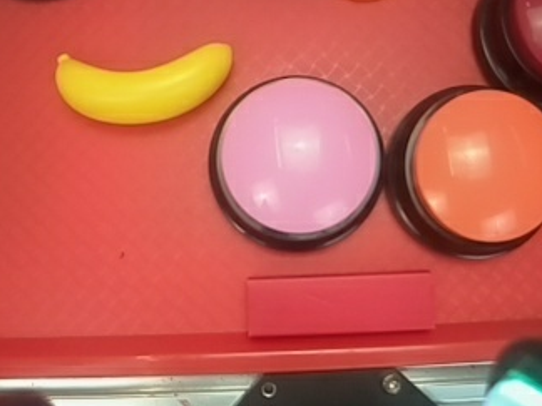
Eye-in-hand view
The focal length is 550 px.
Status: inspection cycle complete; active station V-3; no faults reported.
1. Guess how far the point at (231, 24) is from the lens.
0.290 m
2. What distance is there between the point at (231, 24) and the point at (348, 119)?
0.087 m
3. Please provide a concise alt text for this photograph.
Large round buttons, a yellow banana-shaped item and a red rectangular block rest on a red surface.
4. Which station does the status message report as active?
V-3
5. how far is the pink button seen at (296, 159) from the red tray seen at (34, 273) in real life
0.146 m
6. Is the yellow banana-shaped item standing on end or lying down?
The yellow banana-shaped item is lying down.
7. At what distance from the camera does the pink button seen at (296, 159) appear?
0.251 m
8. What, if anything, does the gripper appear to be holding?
The gripper does not appear to be holding anything.
